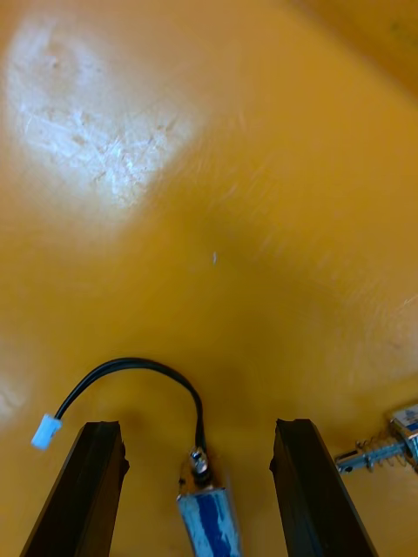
How far is point (245,518) from where the picture was taken, in m? Format: JSON

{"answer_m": 0.12}

Work out how far point (342,132) is from the camera's viewpoint. Answer in m. Format: JSON

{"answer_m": 0.11}

Give me the range from the camera to point (351,200). Answer in m. Format: JSON

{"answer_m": 0.11}

I need the actual distance from point (127,175) to point (351,200), not the on-screen one. Answer in m. Format: JSON

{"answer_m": 0.07}

how far away is point (189,315) from the camera in this shot
Answer in m. Format: JSON

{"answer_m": 0.11}

